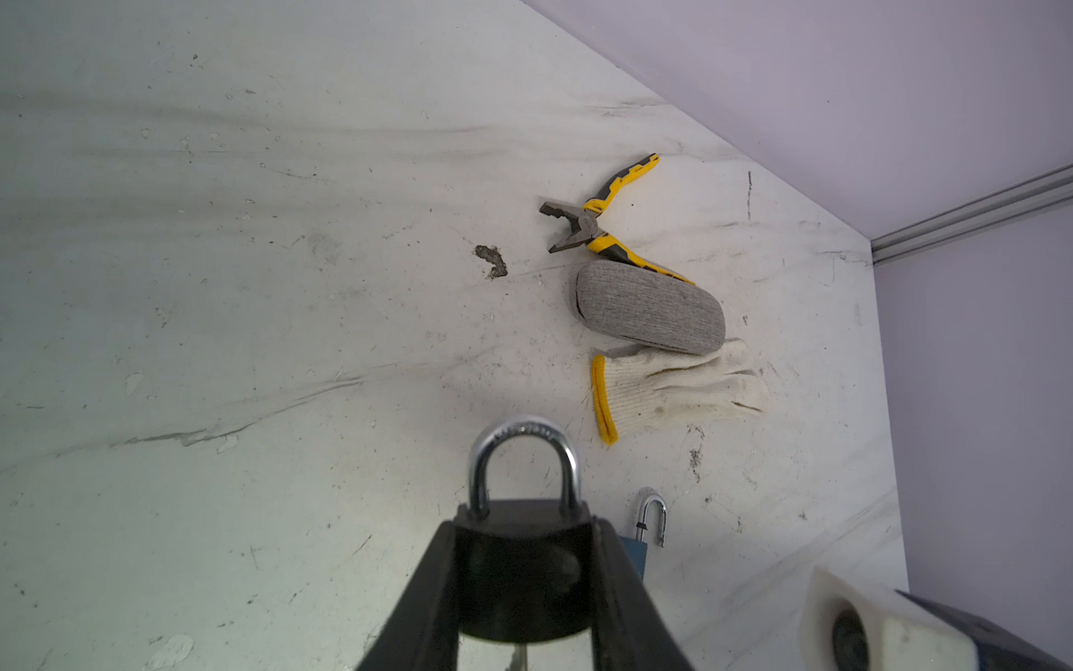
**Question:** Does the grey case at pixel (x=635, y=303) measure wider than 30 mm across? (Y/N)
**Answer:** Y

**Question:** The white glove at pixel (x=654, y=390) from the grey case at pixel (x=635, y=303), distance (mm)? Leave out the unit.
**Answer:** 73

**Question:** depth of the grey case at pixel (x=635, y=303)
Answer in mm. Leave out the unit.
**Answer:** 315

